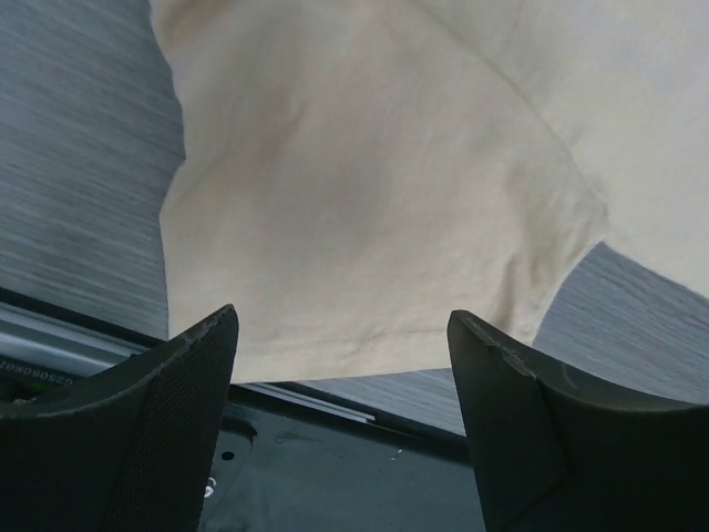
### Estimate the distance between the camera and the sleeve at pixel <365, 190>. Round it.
18 cm

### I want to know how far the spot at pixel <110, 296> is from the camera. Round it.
18 cm

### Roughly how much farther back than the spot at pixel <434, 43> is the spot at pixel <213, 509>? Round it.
7 cm

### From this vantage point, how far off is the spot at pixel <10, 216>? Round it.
16 cm

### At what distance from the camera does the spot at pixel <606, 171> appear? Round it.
19 cm

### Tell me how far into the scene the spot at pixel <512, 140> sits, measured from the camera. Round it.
18 cm

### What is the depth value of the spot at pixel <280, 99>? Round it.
16 cm

